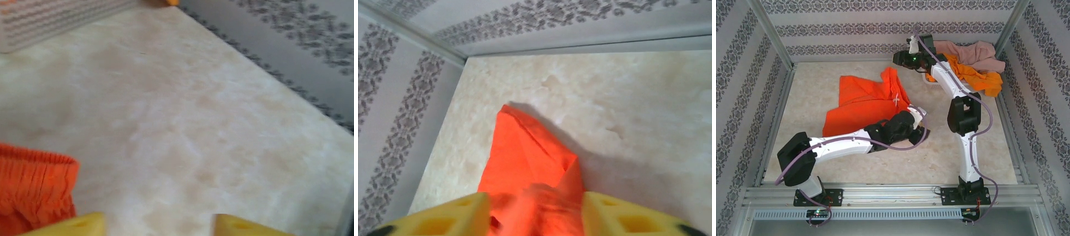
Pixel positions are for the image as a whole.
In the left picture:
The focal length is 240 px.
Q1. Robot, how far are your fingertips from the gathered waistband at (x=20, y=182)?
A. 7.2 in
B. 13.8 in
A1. A

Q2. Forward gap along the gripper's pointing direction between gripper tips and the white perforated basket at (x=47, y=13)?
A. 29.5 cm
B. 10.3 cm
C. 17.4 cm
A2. A

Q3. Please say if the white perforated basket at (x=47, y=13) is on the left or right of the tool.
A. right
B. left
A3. B

